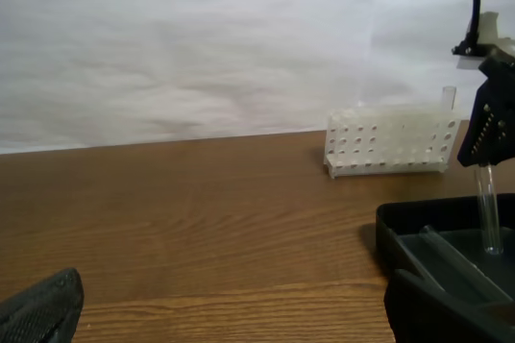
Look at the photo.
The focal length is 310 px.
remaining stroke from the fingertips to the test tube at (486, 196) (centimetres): 22.3
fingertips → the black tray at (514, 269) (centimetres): 36.1
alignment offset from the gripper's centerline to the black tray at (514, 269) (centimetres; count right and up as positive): (28.0, -15.0)
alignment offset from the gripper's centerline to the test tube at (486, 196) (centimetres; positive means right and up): (26.7, -9.4)
